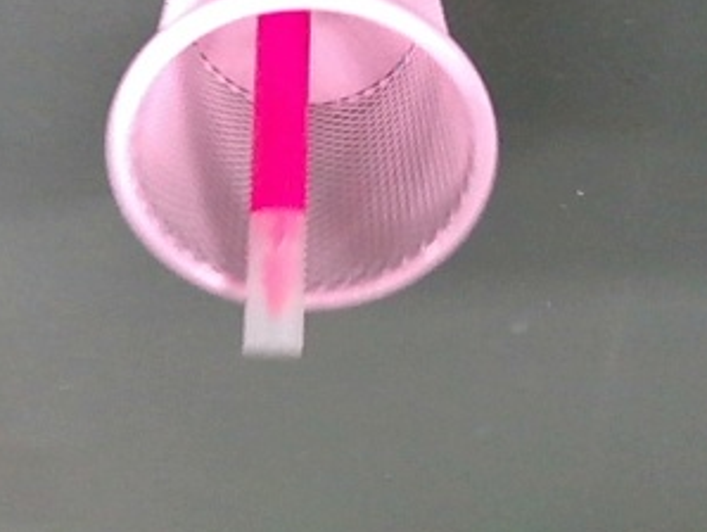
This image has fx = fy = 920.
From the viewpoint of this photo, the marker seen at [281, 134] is 22.6 centimeters away.
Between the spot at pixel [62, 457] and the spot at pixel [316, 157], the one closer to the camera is the spot at pixel [316, 157].
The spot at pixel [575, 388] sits 40.6 centimeters from the camera.
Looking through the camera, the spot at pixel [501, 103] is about 31.0 centimeters away.
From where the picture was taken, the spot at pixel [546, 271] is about 36.1 centimeters away.
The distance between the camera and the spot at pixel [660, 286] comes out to 36.7 centimeters.
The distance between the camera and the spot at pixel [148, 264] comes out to 35.0 centimeters.
